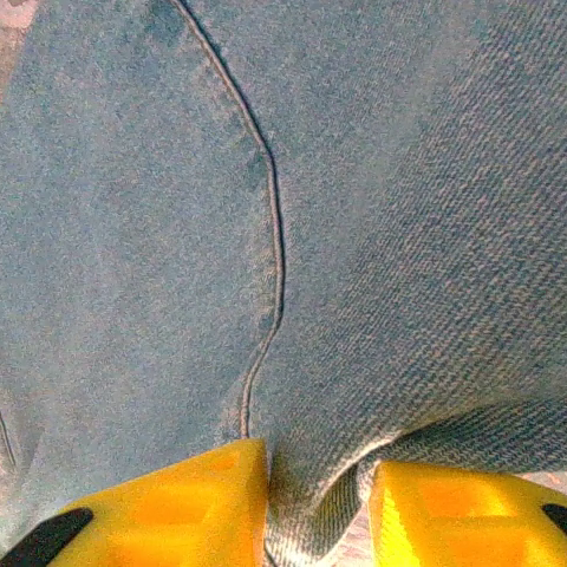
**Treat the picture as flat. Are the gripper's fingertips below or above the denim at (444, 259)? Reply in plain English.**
The gripper's fingertips appear below the denim at (444, 259) in the picture.

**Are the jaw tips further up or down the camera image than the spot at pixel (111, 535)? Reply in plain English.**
In the camera image, the jaw tips appear further up.

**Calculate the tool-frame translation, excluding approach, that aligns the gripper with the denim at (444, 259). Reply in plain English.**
The in-plane displacement from the gripper axis to the denim at (444, 259) amounts to 1.1 inches right and 1.3 inches up.

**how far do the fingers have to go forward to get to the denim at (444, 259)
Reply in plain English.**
The approach depth from the fingertips to the denim at (444, 259) is about 0.9 inches.

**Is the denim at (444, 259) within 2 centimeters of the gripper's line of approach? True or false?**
False

